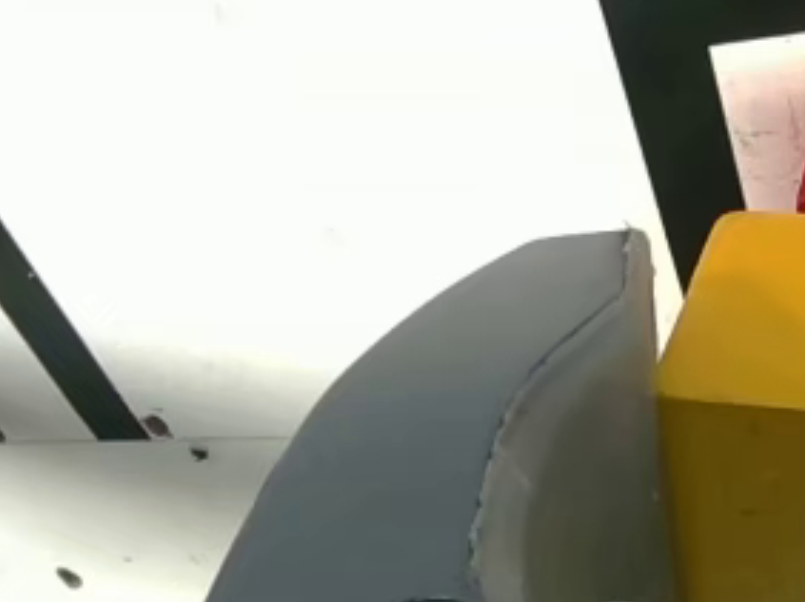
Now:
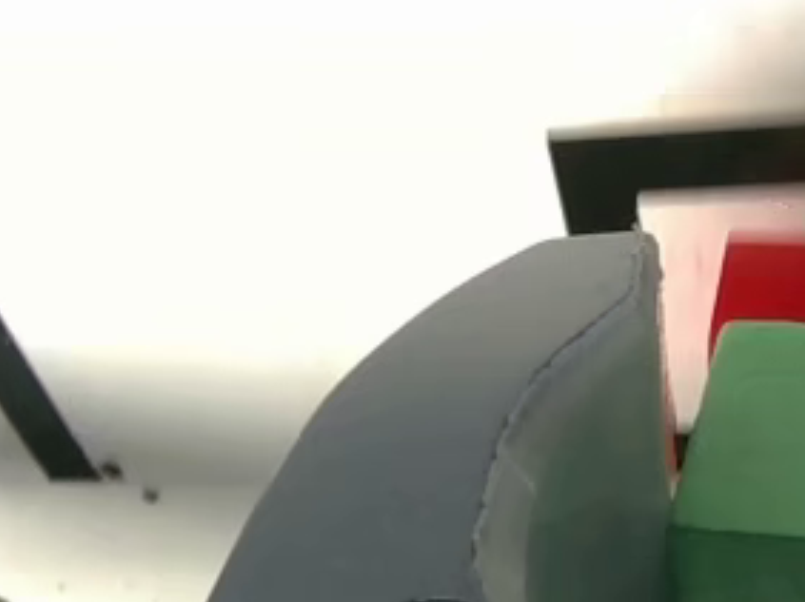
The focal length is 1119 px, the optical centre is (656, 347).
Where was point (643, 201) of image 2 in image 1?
[718, 55]
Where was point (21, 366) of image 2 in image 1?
[52, 311]
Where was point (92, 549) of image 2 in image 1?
[151, 516]
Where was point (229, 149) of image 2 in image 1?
[227, 21]
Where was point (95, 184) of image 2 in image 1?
[91, 79]
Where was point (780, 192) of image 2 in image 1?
out of view
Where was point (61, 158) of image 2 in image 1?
[52, 50]
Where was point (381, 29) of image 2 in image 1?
out of view
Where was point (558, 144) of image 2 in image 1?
out of view
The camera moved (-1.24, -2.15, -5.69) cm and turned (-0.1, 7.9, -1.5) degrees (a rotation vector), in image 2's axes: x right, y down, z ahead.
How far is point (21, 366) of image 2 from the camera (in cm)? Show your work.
In image 1: (52, 311)
Lens distortion: small
With the camera's turn undone = (52, 311) rotated by (0.1, -7.9, 1.5) degrees = (-163, 286)
Parallax in x = -163 − 21 = -184 px
Pixels from centre = -163 − 656 = -819 px
Depth = (focal length × move right − pixels from centre × move ahead) / parallax = (1119 × (-1.24) − (-819) × (-5.69)) / (-184) = (-1387.56 − 4660.11) / (-184) = -6047.67 / (-184) = 32.9 cm
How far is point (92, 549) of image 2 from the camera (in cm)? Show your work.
In image 1: (151, 516)
Lens distortion: small
With the camera's turn undone = (151, 516) rotated by (0.1, -7.9, 1.5) degrees = (-53, 511)
Parallax in x = -53 − 92 = -145 px
Pixels from centre = -53 − 656 = -709 px
Depth = (focal length × move right − pixels from centre × move ahead) / parallax = (1119 × (-1.24) − (-709) × (-5.69)) / (-145) = (-1387.56 − 4034.21) / (-145) = -5421.77 / (-145) = 37.4 cm
